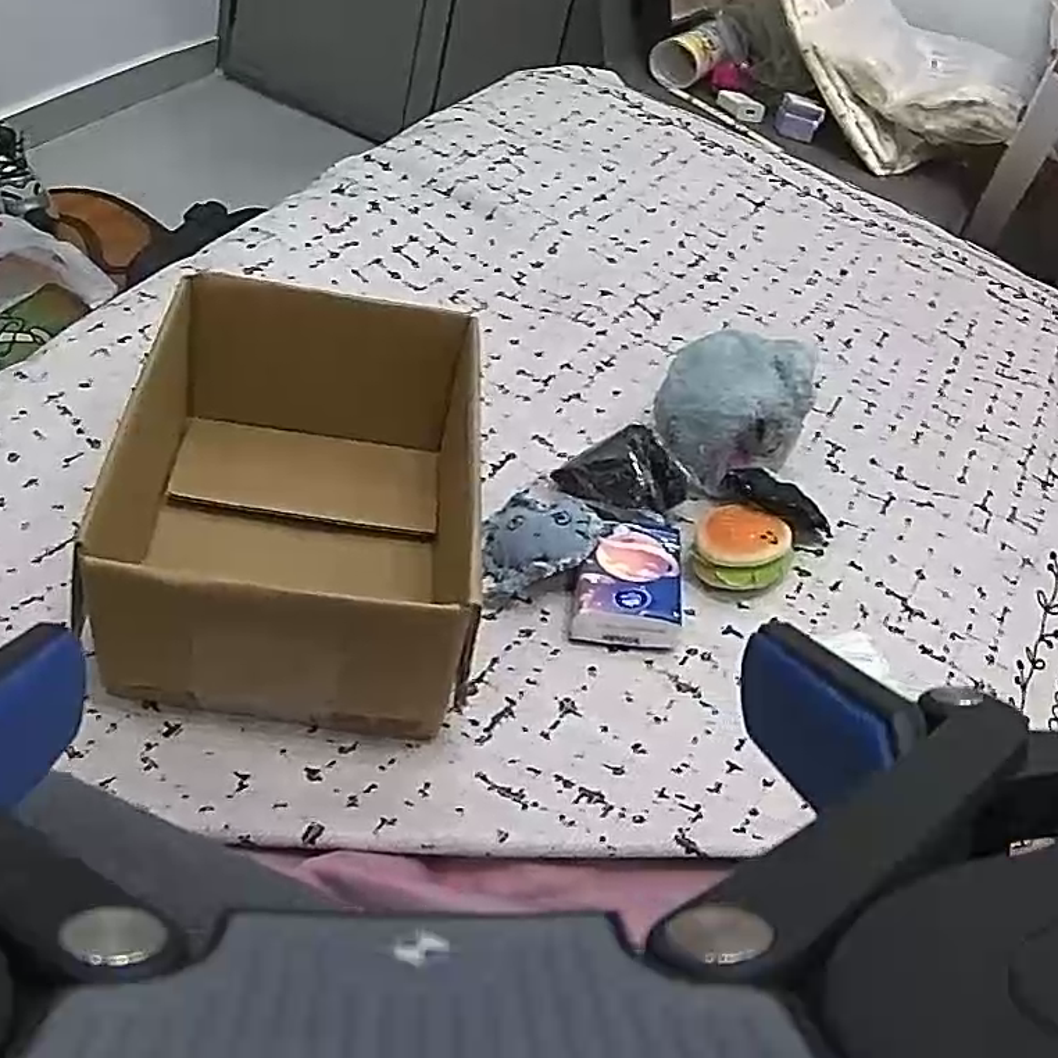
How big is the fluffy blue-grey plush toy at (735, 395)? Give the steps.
True size: about 8.9 cm
Edges: (698, 479), (763, 336)
Size in the image = sqrt((763 - 698)^2 + (479 - 336)^2) = 157 px
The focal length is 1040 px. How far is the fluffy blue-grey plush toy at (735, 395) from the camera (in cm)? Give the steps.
Distance from the camera = focal length * true size / size in the image = 1040 * 8.9 / 157 = 59.0 cm
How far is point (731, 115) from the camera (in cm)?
110.1
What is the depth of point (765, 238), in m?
0.820
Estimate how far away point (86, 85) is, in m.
1.696
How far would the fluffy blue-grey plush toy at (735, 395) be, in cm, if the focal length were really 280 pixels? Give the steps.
Distance from the camera = focal length * true size / size in the image = 280 * 8.9 / 157 = 15.9 cm
